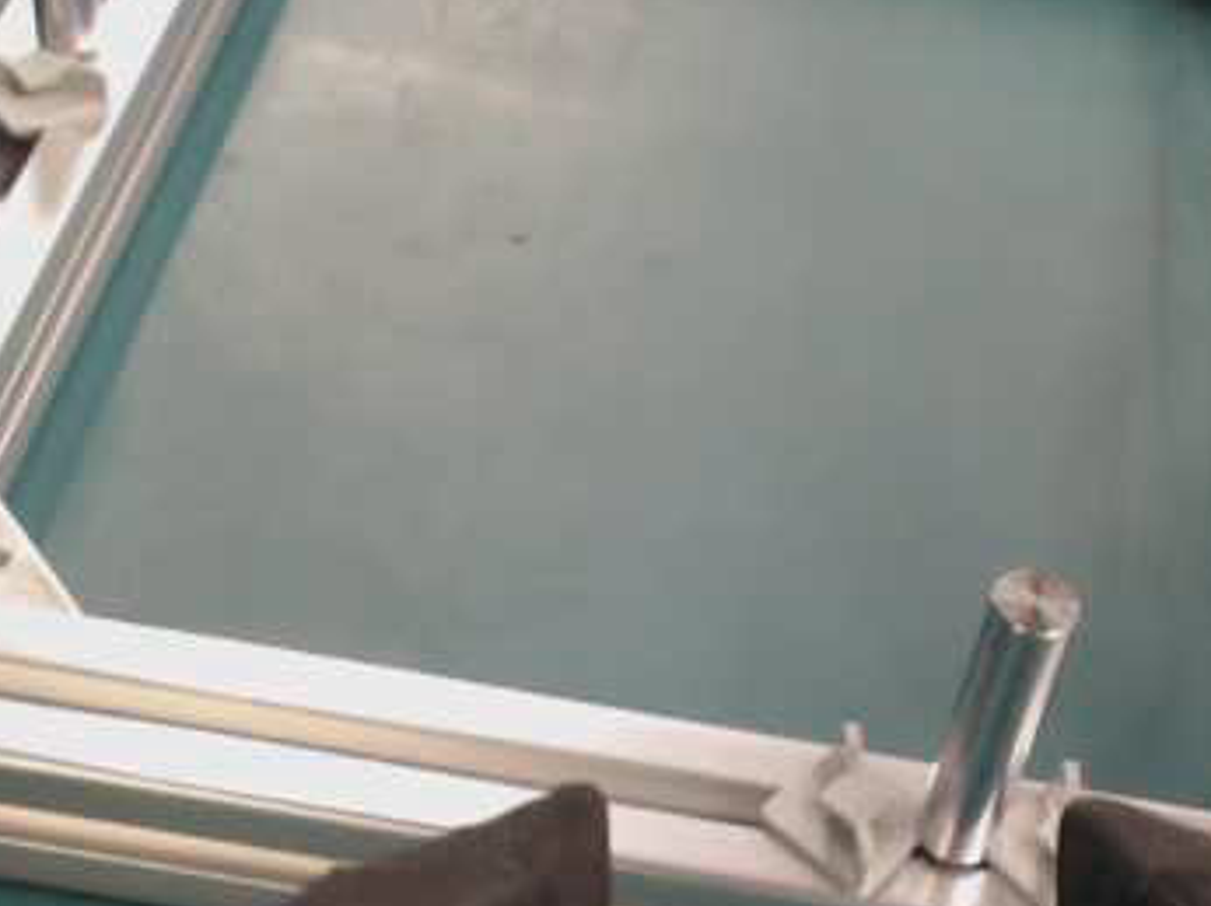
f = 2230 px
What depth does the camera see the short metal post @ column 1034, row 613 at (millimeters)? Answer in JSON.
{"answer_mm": 293}
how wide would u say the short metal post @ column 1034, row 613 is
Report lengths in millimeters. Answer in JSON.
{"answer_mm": 12}
